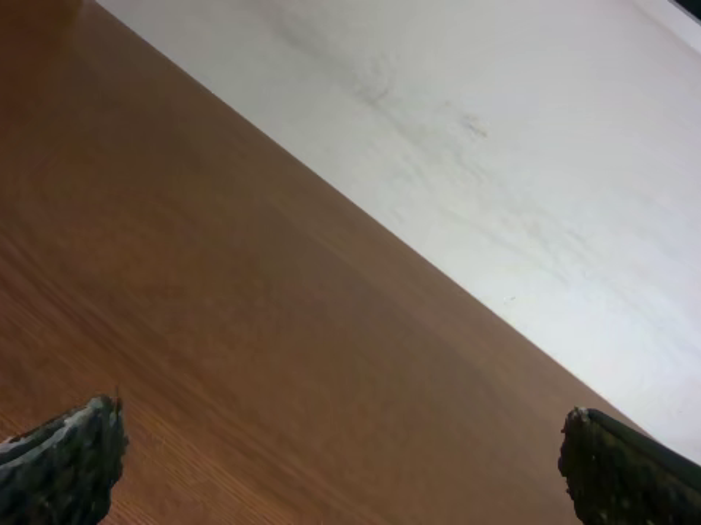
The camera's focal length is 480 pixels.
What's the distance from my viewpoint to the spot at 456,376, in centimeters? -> I'd estimate 47.9 centimeters.
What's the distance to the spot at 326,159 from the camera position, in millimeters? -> That's 643 millimeters.
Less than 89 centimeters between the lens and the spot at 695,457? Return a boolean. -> true
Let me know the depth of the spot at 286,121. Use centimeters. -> 64.0 centimeters.
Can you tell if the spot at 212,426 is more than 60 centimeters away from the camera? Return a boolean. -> false
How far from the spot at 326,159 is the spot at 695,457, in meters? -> It's about 0.649 meters.
